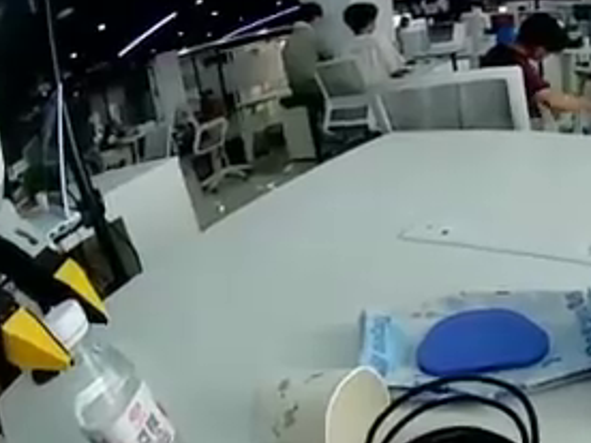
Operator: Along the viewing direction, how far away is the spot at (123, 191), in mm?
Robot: 2138 mm
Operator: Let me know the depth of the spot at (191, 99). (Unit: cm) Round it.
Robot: 594 cm
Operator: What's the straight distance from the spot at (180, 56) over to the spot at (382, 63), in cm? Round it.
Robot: 369 cm
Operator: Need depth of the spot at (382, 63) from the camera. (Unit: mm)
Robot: 3249 mm
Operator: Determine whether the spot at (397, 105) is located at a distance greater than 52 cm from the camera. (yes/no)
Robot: yes
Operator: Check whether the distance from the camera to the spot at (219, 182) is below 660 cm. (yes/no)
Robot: yes
